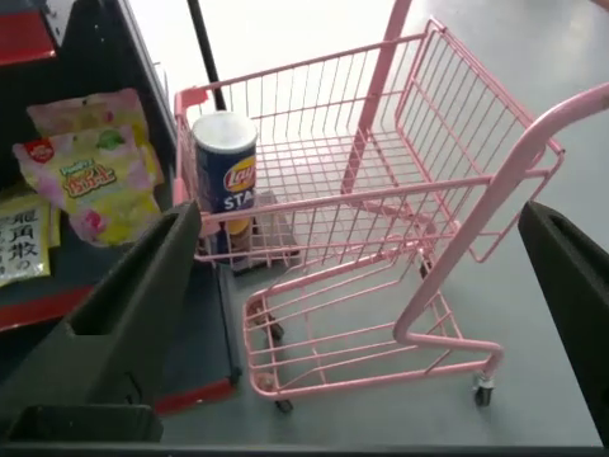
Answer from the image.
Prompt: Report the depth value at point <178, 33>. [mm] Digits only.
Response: 2080

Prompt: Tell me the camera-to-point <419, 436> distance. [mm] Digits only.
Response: 980

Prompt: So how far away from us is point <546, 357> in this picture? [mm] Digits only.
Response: 1072

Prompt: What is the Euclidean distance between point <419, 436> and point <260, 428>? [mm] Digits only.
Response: 383

